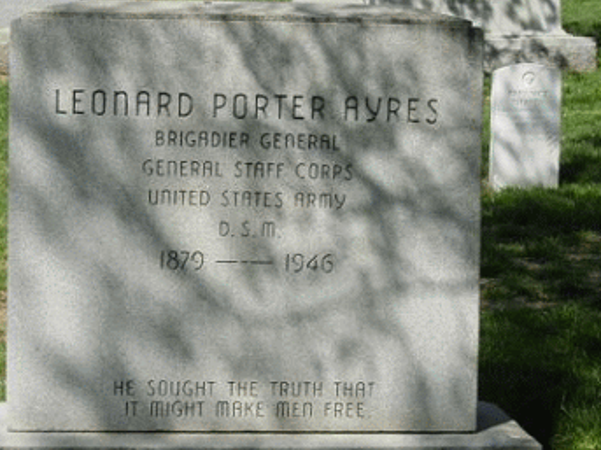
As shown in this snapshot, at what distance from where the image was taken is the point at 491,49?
14.4 m

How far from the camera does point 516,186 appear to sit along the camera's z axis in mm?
9744

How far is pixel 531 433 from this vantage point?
5.22m

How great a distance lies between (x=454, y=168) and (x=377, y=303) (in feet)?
1.52

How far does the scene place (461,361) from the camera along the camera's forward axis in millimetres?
4411

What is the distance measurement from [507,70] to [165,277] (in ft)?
18.9

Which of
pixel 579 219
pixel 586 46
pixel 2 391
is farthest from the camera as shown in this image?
pixel 586 46

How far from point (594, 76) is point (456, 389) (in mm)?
10238

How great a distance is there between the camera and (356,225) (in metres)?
4.35

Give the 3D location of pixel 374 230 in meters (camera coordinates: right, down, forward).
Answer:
(0.22, 0.02, 4.34)

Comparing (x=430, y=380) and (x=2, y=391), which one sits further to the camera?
(x=2, y=391)

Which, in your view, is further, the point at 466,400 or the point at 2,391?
the point at 2,391

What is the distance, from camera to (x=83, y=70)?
13.8 feet

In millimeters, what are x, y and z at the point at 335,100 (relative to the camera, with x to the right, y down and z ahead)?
(103, -367, 4321)

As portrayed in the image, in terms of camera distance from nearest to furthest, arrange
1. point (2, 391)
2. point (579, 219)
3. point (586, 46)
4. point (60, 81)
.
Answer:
point (60, 81)
point (2, 391)
point (579, 219)
point (586, 46)

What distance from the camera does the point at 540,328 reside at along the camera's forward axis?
6621mm

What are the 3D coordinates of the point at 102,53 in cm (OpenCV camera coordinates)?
(-57, -50, 421)

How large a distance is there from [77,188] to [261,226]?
0.55 metres

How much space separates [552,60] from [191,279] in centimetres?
1067

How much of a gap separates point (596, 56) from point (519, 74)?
560cm

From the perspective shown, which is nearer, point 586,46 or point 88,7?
point 88,7

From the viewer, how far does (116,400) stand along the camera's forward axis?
432 centimetres

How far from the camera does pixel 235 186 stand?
4.32m
